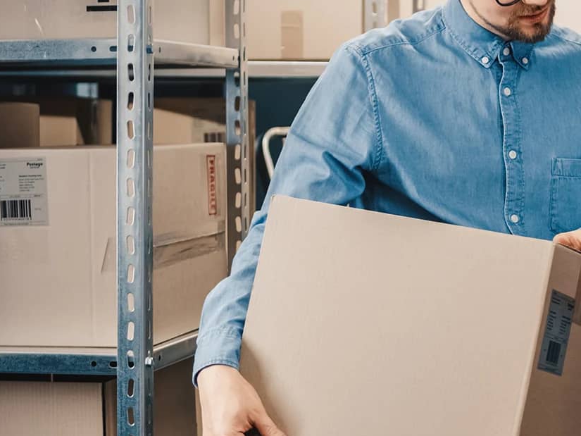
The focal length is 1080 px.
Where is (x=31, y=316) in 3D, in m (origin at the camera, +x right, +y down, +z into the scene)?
(-0.37, 0.14, 1.60)

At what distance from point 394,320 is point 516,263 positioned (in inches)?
5.1

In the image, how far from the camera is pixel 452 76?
4.01ft

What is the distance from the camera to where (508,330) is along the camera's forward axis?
101cm

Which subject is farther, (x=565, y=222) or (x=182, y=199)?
(x=182, y=199)

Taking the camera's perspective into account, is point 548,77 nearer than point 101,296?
Yes

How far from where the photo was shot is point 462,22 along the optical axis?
1.23 m

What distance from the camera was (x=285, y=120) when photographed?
3.24 meters

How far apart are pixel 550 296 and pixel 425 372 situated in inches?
5.5

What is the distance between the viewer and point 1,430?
5.36 ft

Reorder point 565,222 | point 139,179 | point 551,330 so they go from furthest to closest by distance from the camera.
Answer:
point 139,179 > point 565,222 > point 551,330

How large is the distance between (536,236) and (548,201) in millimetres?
42

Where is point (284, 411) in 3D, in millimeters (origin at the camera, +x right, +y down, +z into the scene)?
(-5, 191, 1077)

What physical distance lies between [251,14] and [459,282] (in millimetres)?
1598

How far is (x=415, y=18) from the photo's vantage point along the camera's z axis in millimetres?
1278

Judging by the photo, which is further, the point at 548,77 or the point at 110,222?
the point at 110,222

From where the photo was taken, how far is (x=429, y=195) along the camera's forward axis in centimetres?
121

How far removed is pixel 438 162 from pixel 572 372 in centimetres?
28

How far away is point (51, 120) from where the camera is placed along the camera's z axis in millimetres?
2326

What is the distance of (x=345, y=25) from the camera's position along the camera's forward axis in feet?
8.12

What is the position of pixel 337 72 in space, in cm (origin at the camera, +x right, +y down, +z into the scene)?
(5, -17, 122)

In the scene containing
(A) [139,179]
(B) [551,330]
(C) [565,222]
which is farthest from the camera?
(A) [139,179]

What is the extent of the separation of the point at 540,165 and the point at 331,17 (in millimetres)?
1342
